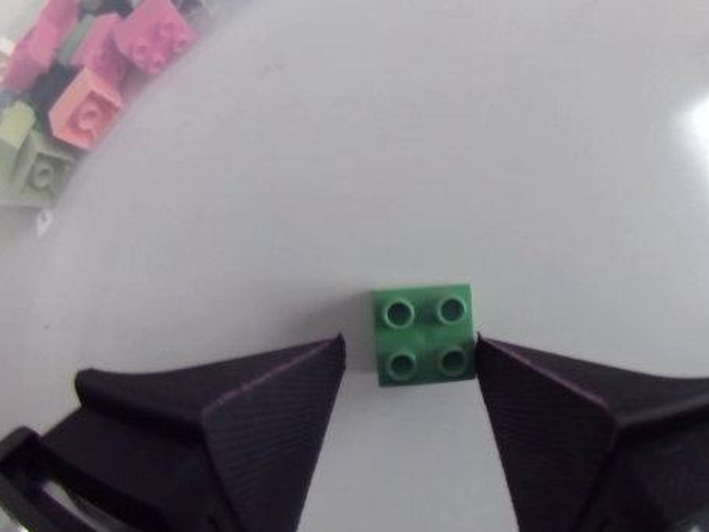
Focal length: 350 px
Prompt: Need depth of the green brick near (424, 332) from the camera.
Options: 10.2 cm | 6.2 cm | 3.8 cm
Response: 10.2 cm

Prompt: the green brick near (424, 332), width
Options: 2.9 cm | 1.5 cm | 5.9 cm | 11.9 cm
Response: 2.9 cm

